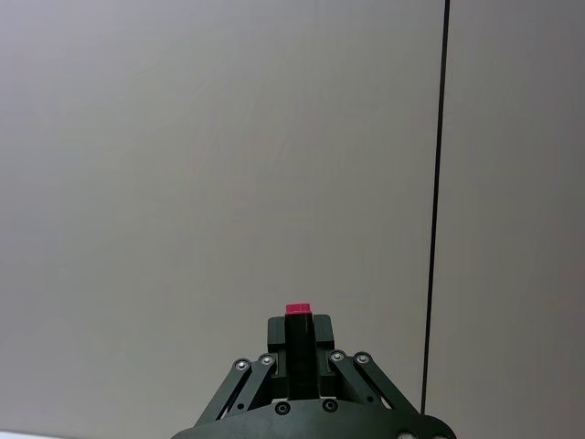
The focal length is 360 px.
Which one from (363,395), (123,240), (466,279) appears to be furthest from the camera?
(123,240)

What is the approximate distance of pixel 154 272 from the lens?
0.408m

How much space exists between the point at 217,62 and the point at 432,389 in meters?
0.397

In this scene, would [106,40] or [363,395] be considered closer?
[363,395]

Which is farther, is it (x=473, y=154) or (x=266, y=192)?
(x=266, y=192)

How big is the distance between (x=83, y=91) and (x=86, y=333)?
0.288 m

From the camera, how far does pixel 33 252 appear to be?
0.430 m

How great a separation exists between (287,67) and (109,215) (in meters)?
0.251

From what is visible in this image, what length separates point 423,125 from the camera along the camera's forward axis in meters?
0.319

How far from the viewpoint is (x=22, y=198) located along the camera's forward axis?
41.4 centimetres

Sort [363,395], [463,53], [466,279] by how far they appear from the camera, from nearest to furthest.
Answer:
[363,395] < [463,53] < [466,279]

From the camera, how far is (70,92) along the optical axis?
0.374 m

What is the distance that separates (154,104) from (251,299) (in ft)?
0.742

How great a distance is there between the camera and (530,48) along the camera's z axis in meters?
0.287

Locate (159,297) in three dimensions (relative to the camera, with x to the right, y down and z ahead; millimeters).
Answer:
(-151, 90, 414)

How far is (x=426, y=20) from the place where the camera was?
30.0 centimetres

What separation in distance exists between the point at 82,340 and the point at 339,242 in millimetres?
348

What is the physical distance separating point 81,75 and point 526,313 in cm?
50.1

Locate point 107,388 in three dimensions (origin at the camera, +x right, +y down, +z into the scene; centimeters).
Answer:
(-23.6, 21.7, 46.0)

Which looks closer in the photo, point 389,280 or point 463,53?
point 463,53

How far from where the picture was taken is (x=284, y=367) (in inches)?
5.52

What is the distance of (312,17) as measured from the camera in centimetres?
31.7

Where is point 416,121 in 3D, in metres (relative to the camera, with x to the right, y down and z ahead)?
(0.112, -0.088, 0.320)
